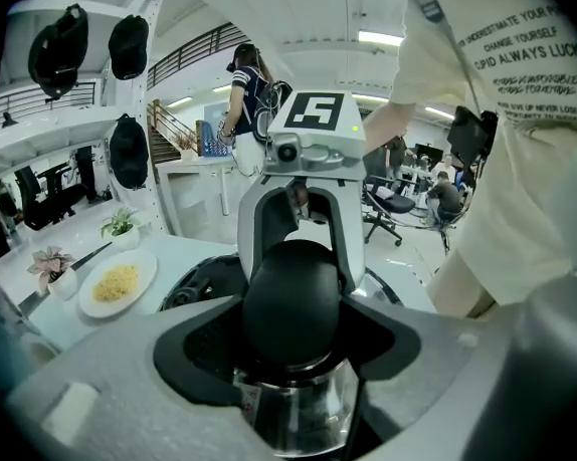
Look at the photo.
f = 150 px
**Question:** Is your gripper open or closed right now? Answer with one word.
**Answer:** Closed

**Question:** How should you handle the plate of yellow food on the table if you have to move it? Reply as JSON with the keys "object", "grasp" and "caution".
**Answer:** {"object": "plate of yellow food", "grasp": "hold it firmly by the rim", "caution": "keep it level and move slowly so the food doesn't spill"}

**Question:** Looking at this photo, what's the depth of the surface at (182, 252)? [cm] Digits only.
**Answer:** 25.3

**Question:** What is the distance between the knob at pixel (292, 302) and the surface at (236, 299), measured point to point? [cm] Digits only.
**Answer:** 3.9

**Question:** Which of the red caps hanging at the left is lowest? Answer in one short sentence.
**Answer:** The caps hanging there are black, not red, and the lowest is the one below the shelf, against the white post.

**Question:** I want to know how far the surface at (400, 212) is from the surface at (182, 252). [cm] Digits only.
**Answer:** 160.4

